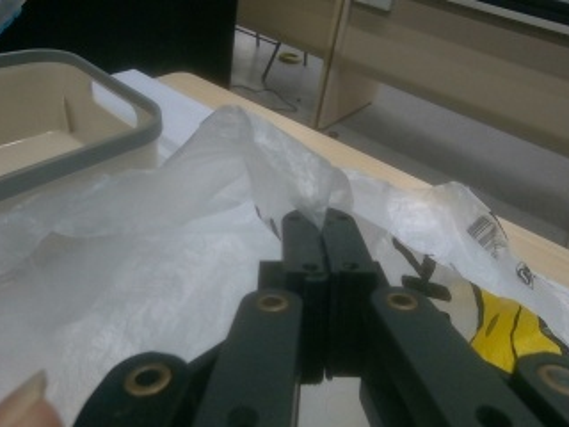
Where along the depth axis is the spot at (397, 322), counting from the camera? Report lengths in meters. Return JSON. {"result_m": 0.065}
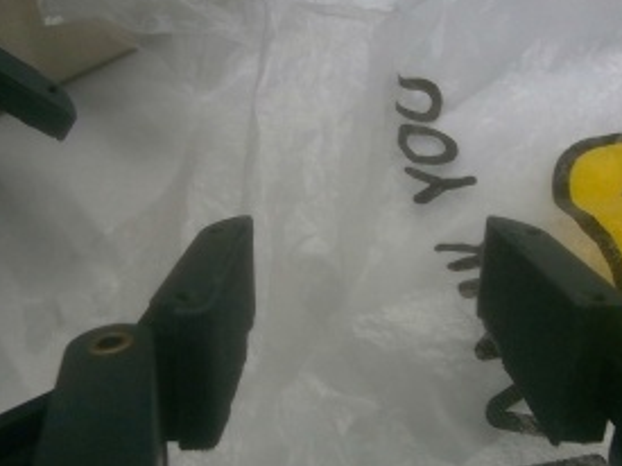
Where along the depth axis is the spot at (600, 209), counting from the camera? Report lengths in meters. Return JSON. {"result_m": 0.176}
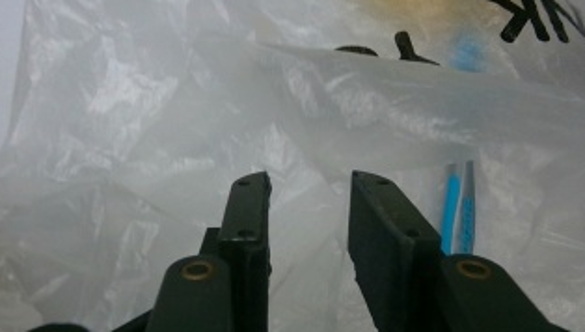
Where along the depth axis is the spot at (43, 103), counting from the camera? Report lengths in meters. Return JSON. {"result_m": 0.188}
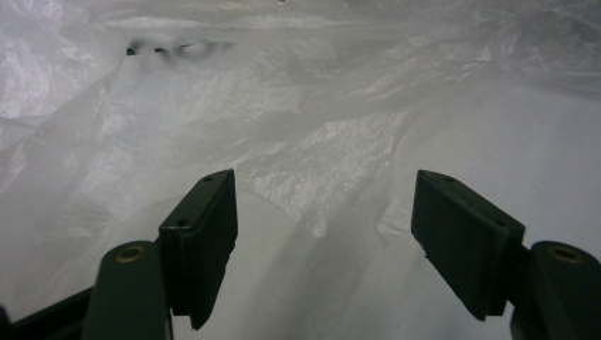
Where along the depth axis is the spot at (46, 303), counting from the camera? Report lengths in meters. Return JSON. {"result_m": 0.136}
